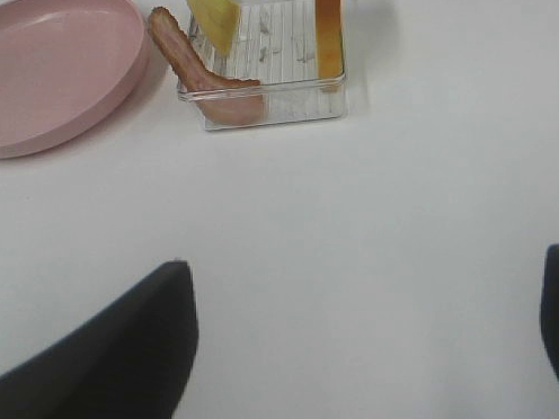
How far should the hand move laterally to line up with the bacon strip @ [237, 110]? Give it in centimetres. 9.5 centimetres to the left
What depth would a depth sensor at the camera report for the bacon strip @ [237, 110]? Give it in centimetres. ~45.3 centimetres
